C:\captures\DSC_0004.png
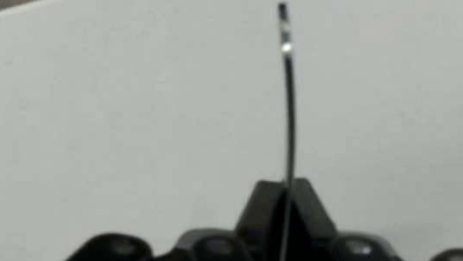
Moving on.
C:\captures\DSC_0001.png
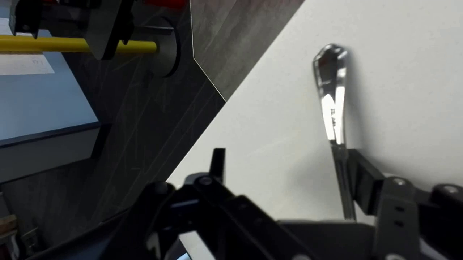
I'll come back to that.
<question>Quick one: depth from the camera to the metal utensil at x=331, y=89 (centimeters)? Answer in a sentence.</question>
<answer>Relative to the camera, the metal utensil at x=331, y=89 sits at a depth of 16.0 cm.</answer>
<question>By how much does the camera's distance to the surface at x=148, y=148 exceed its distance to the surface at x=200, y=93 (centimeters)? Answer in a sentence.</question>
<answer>The depth gap between the surface at x=200, y=93 and the farther surface at x=148, y=148 is 53.6 cm.</answer>
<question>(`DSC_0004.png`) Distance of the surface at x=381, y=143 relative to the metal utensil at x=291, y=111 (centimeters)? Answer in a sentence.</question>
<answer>From the metal utensil at x=291, y=111 to the surface at x=381, y=143 it is 3.4 cm.</answer>
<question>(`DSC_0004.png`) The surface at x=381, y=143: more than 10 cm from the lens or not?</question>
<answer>Yes</answer>
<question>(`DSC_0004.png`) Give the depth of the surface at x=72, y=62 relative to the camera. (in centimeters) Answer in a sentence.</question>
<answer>The distance from the camera to the surface at x=72, y=62 comes out to 23.1 cm.</answer>
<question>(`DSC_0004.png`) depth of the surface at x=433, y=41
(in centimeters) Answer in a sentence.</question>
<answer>The range from the camera to the surface at x=433, y=41 is 22.9 cm.</answer>
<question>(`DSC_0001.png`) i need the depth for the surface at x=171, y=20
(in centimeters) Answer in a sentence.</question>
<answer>The distance between the lens and the surface at x=171, y=20 is 156.8 cm.</answer>
